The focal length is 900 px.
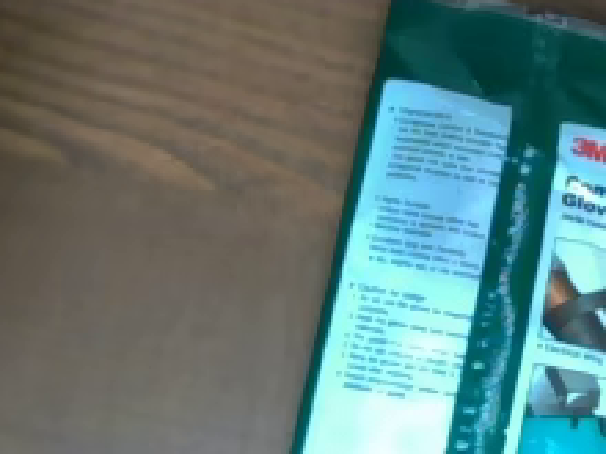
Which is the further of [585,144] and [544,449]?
[585,144]

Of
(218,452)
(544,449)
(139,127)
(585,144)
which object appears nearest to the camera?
(544,449)

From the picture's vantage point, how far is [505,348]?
1.027 feet

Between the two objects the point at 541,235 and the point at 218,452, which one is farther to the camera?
the point at 218,452

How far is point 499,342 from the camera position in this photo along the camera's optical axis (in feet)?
1.028

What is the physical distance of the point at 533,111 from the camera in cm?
33.3

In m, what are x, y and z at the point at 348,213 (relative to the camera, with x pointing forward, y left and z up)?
(0.337, -0.018, 0.005)

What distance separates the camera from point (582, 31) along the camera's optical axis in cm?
34.6

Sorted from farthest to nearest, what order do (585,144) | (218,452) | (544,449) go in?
(218,452) → (585,144) → (544,449)

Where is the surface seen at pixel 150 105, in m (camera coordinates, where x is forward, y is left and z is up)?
(0.392, 0.060, 0.050)

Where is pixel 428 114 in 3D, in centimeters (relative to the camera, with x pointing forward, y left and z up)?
(33.6, -4.8, 4.3)

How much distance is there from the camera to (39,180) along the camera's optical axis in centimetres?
39.0

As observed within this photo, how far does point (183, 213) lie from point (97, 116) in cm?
5.3

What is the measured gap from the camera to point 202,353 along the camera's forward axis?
1.220 ft

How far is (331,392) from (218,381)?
0.063 m

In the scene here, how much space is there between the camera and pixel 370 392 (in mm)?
319

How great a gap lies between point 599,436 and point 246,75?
206 mm

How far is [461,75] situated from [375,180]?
0.052 m

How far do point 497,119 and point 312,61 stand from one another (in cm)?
9.3

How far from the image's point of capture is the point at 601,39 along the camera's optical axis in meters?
0.344

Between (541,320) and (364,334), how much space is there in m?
0.064

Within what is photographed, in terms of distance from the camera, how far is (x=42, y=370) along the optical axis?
14.82 inches
